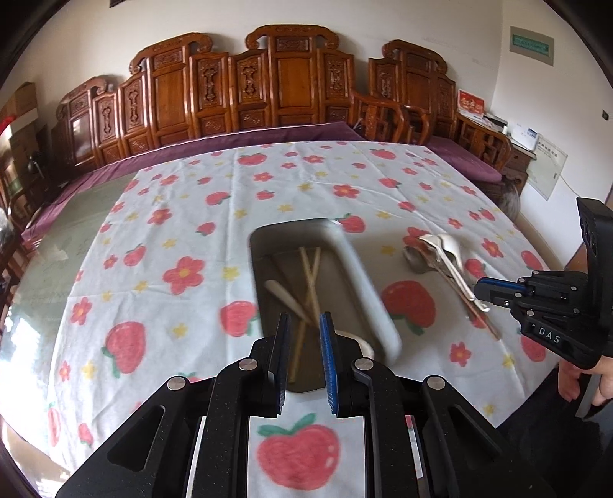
Question: what is distance of the surface at (346,257) to the camera
Answer: 30.5 cm

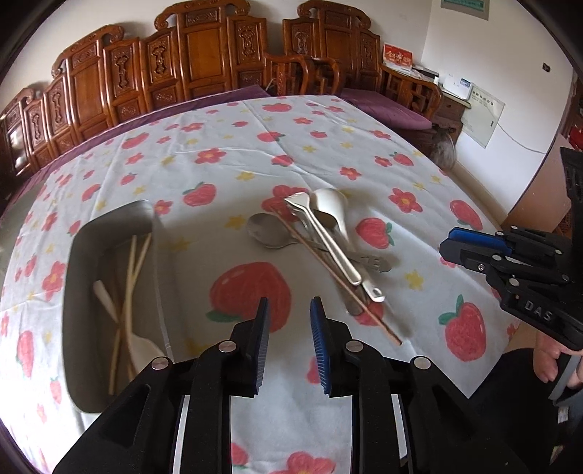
Question: what is distance of the surface at (183,216) to the camera
Answer: 26.6 cm

